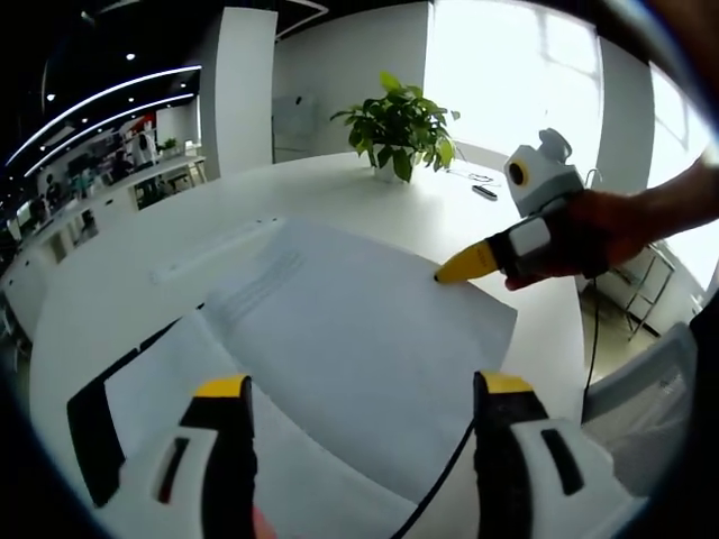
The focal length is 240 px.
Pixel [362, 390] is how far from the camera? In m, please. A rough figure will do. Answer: 0.18 m, roughly.
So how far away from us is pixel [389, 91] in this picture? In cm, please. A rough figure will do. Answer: The camera is 58 cm from pixel [389, 91].
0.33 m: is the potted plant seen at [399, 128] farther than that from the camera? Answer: Yes.
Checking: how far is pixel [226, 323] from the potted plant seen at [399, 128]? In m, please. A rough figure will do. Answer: Around 0.65 m, point to point.
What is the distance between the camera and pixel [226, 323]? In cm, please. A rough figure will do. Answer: Estimated at 22 cm.
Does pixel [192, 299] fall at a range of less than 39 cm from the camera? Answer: Yes.
